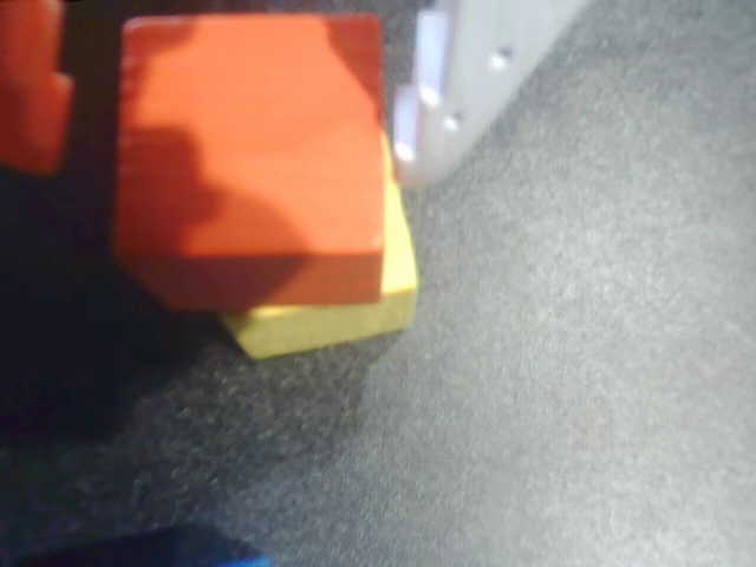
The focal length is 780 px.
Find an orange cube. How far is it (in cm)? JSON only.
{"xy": [251, 197], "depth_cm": 9.2}
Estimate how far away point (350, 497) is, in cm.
13.7
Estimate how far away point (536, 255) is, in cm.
15.1
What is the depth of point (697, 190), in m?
0.155
